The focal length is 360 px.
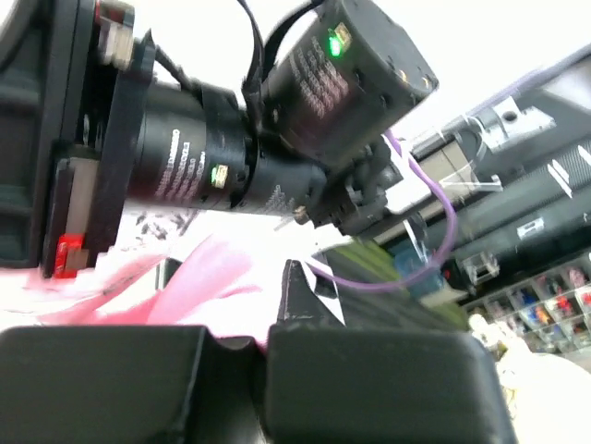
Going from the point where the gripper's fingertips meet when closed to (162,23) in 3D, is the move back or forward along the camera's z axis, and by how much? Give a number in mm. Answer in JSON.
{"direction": "forward", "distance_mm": 374}

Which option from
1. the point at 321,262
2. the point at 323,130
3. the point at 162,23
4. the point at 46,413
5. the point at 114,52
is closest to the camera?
the point at 46,413

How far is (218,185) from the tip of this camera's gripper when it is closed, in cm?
4.8

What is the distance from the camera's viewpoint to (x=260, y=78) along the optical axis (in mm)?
178

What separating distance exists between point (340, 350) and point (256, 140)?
0.487 ft

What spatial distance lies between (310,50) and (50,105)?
0.097 metres

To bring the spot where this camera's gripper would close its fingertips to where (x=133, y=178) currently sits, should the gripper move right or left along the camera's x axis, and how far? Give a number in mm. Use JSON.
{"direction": "left", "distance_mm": 59}

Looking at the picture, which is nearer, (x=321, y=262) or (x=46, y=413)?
(x=46, y=413)

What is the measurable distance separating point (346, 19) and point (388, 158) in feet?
0.336

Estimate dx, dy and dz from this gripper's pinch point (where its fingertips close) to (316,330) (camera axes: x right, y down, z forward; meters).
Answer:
(0.008, -0.007, -0.115)

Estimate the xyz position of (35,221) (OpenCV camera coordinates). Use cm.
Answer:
(-9.5, -0.1, 12.9)

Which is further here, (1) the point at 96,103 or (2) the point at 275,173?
(2) the point at 275,173

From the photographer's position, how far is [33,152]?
0.121m

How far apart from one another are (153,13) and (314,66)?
48.4 centimetres

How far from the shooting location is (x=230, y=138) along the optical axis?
161 mm

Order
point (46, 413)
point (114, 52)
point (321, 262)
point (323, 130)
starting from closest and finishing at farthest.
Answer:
point (46, 413), point (114, 52), point (323, 130), point (321, 262)

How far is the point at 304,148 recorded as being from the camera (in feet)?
0.565

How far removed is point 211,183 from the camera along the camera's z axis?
0.162 meters

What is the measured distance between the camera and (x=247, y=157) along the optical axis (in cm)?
16.8

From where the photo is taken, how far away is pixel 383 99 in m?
0.141

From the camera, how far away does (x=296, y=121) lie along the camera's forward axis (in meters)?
0.163

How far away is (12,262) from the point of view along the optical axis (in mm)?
129

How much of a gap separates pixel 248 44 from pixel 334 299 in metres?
0.740

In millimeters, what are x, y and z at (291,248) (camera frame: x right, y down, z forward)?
(-7, 34, 514)

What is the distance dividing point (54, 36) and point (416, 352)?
0.425 feet

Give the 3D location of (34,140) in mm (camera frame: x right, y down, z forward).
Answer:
(-88, -28, 119)

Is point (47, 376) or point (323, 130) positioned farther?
point (323, 130)
